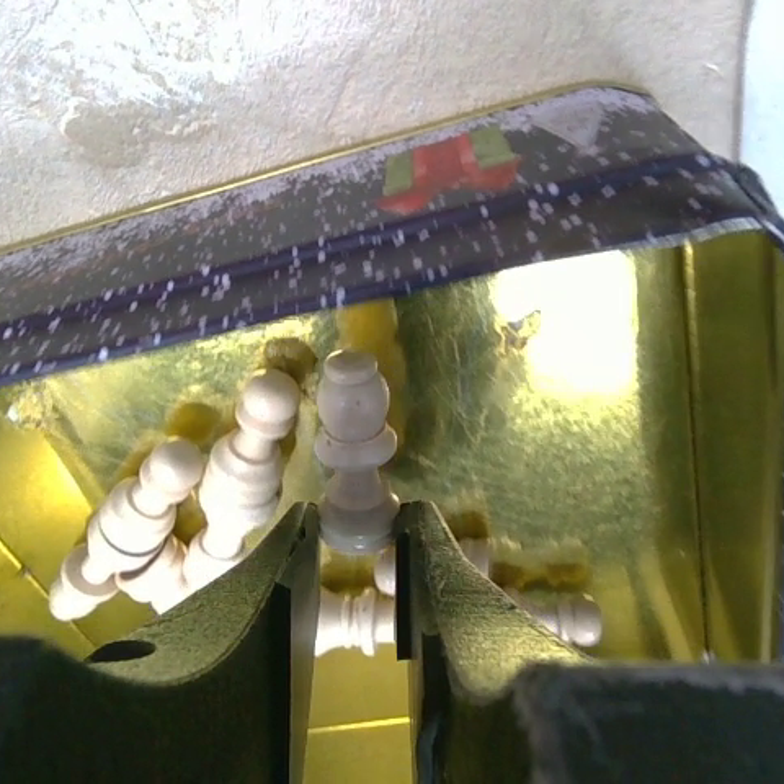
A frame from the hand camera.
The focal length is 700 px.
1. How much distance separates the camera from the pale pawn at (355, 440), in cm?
12.7 cm
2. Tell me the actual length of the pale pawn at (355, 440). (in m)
0.038 m
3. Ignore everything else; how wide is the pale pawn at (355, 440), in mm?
15 mm
